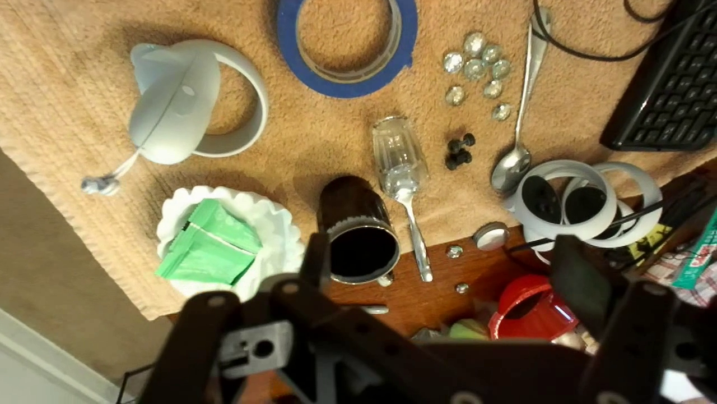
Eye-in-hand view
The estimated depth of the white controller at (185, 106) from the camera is 25.6 centimetres.
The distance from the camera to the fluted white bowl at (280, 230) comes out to 39.0 centimetres.
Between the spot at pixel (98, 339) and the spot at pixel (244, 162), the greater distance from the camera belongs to the spot at pixel (98, 339).
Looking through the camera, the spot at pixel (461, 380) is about 7.3 centimetres away.
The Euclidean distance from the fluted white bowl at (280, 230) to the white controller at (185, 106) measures 16.3 centimetres.
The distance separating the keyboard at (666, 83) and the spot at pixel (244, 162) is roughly 40.7 centimetres.
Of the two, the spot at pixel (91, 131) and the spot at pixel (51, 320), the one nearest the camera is the spot at pixel (91, 131).
